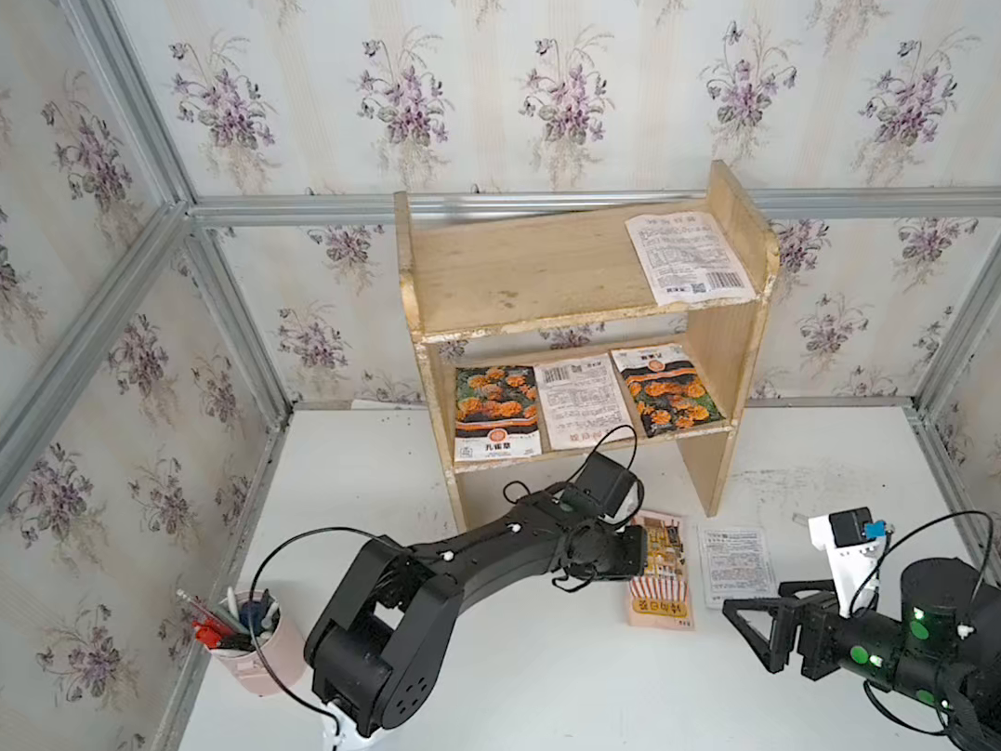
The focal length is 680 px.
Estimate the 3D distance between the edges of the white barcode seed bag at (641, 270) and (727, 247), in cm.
11.1
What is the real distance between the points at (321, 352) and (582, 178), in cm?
54.5
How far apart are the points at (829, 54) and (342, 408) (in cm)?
94.3
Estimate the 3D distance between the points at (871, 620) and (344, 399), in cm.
99.2
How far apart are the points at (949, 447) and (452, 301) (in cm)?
95.4
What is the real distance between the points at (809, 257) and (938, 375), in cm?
35.1
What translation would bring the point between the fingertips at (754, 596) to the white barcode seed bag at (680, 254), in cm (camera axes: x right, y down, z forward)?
-5.9, -37.5, 10.2
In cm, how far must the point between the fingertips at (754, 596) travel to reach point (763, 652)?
9.1
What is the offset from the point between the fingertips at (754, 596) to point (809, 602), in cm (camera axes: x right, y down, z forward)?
2.2, -1.3, -9.7
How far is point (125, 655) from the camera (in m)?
0.862
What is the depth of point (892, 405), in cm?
127.5
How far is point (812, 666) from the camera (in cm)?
57.9
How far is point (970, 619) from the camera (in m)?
0.473
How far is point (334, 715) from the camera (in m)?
0.553
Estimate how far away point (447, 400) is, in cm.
93.7
